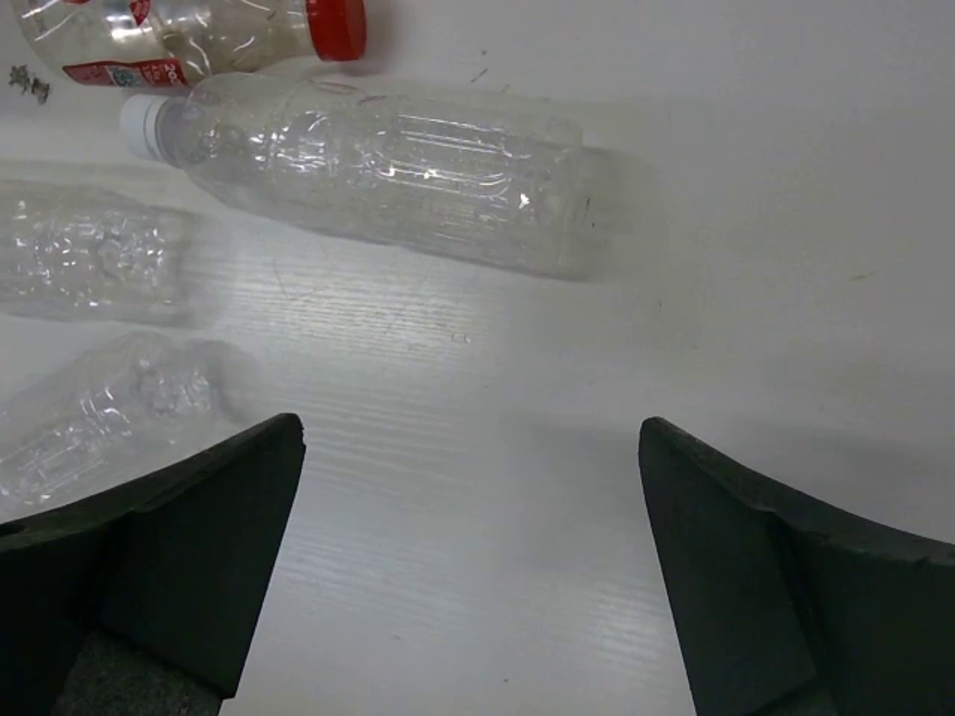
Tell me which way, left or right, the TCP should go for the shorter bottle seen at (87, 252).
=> left
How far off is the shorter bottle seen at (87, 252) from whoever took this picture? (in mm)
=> 318
